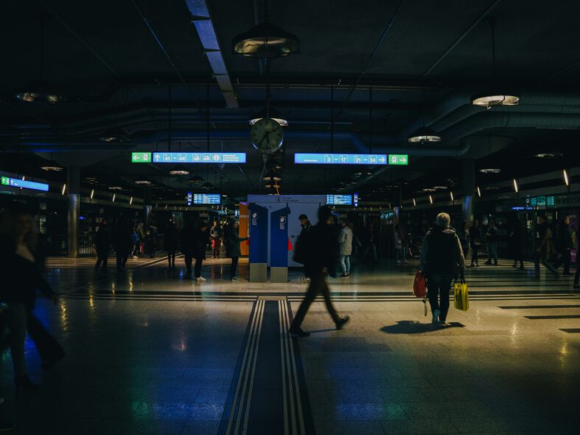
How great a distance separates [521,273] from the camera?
49.8 ft

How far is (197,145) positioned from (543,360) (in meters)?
18.2

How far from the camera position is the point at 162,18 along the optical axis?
8.67 m

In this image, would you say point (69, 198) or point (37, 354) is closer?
point (37, 354)

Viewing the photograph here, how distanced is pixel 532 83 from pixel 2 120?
16.3 metres

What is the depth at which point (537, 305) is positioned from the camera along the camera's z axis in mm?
9044

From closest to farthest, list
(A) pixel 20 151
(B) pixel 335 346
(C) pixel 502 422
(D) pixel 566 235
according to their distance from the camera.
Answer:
(C) pixel 502 422
(B) pixel 335 346
(D) pixel 566 235
(A) pixel 20 151

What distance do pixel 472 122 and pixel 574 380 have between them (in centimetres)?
1094

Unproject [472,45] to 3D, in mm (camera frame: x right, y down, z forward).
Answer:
(3899, -3681, 9967)

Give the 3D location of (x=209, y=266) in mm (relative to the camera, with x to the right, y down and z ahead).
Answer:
(-3066, 1881, 17564)

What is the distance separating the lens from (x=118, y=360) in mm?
5221

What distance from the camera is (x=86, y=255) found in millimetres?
23996

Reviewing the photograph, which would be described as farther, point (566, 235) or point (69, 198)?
point (69, 198)

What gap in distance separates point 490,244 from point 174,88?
44.1 feet

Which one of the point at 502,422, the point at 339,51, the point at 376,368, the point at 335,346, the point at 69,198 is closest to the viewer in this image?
the point at 502,422

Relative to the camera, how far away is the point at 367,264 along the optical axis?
19.1m

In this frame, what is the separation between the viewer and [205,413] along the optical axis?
3.75 meters

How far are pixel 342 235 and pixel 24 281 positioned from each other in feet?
34.8

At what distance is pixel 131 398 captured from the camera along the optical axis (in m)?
4.08

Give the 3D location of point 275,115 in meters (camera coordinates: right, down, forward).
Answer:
(-0.36, -2.56, 11.63)

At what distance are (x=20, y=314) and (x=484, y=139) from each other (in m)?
19.7

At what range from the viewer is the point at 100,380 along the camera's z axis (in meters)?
4.52

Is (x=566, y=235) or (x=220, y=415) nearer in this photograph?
(x=220, y=415)
